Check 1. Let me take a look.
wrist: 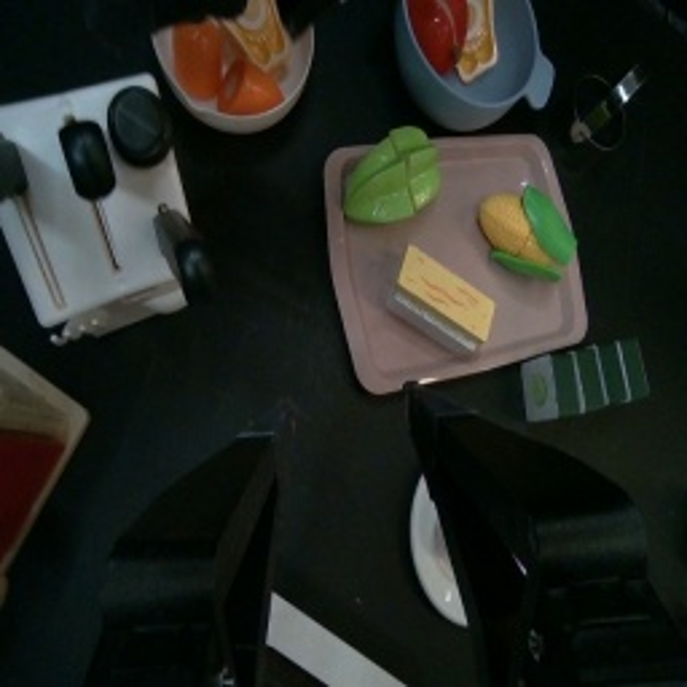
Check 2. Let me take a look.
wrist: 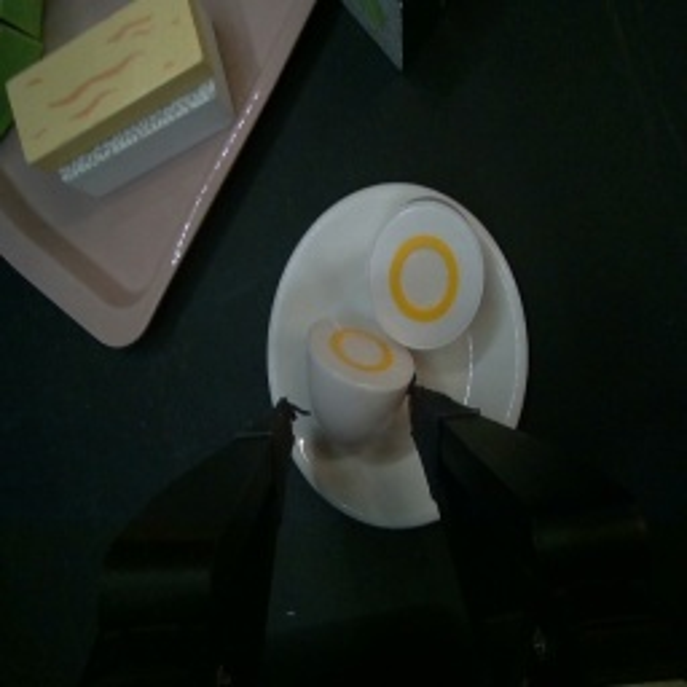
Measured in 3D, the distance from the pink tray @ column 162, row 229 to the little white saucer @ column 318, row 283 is 7.2 cm.
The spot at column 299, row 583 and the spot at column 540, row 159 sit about 15.9 cm from each other.
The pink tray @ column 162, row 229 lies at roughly 17.8 cm from the camera.
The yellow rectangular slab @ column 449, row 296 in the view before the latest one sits 29.3 cm from the camera.
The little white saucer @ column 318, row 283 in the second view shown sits 16.1 cm from the camera.
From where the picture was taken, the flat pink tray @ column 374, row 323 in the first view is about 31.0 cm away.
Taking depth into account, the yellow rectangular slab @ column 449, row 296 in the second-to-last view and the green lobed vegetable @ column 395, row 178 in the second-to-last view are 7.6 cm apart.
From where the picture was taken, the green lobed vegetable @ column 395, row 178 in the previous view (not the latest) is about 30.7 cm away.
